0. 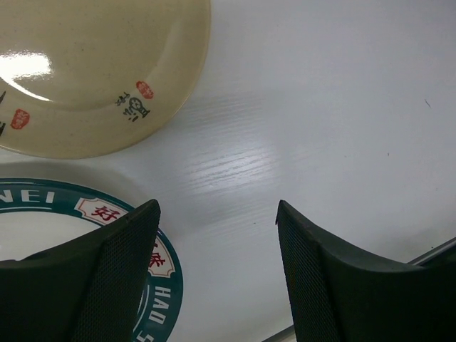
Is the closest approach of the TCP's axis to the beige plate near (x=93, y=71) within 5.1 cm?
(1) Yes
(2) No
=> (2)
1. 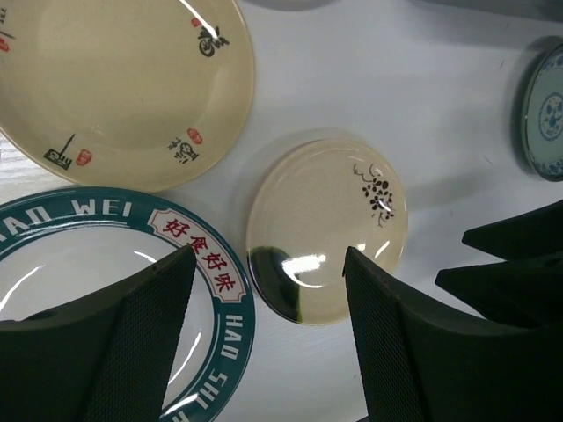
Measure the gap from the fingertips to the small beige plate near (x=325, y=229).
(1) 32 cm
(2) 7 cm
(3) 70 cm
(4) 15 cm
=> (4)
